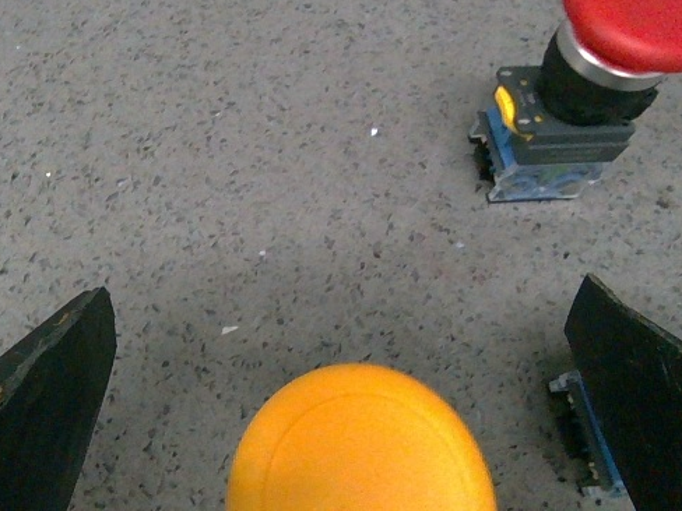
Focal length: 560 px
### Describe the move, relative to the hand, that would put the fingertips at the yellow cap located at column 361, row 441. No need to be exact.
0.00 meters right, 0.00 meters down, 0.03 meters back

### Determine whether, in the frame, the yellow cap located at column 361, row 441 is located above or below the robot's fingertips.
below

